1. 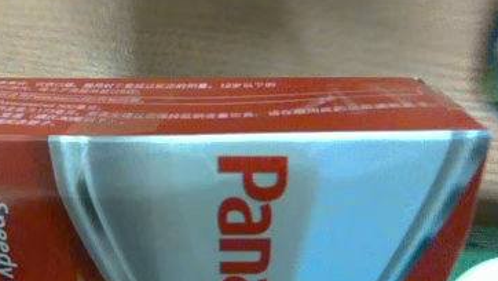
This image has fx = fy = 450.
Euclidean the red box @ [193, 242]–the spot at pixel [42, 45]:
16 centimeters
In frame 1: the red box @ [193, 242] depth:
6 centimeters
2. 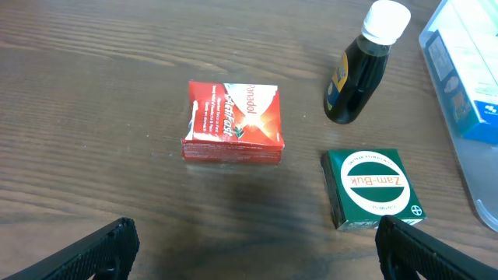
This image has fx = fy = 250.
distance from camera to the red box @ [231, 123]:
21 centimeters
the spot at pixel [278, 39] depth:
34 centimeters
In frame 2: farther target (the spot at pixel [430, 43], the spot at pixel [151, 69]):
The spot at pixel [430, 43]
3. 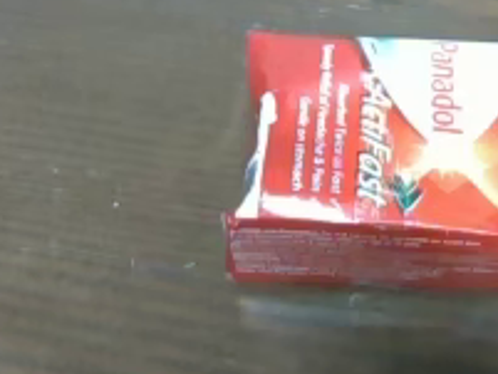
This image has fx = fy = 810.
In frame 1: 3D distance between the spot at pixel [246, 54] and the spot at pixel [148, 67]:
4 centimeters
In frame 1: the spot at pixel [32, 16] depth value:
18 centimeters
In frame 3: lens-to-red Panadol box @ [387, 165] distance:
21 centimeters
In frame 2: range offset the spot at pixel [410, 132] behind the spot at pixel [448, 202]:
4 centimeters
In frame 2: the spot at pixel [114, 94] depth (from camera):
26 centimeters
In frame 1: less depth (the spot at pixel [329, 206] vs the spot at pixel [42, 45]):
The spot at pixel [329, 206]
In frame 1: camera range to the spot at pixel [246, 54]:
19 centimeters
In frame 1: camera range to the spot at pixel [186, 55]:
18 centimeters
